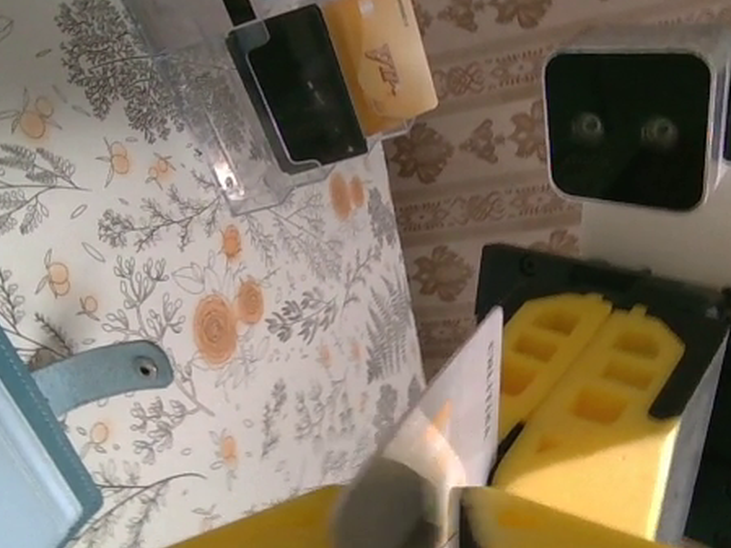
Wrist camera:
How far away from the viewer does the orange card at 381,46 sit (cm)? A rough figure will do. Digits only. 39
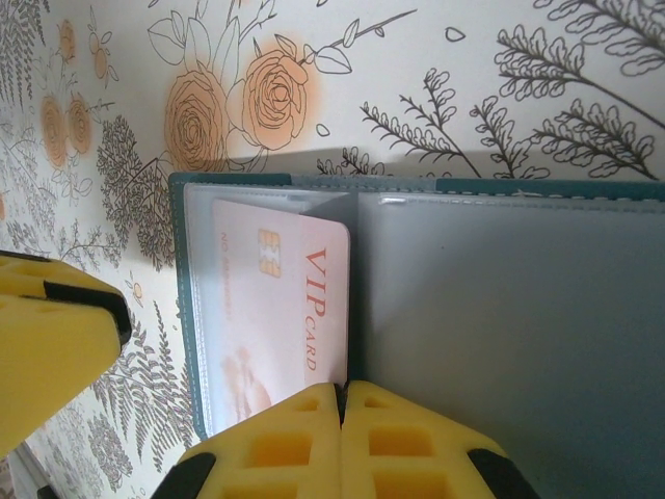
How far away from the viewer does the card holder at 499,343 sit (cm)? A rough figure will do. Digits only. 7
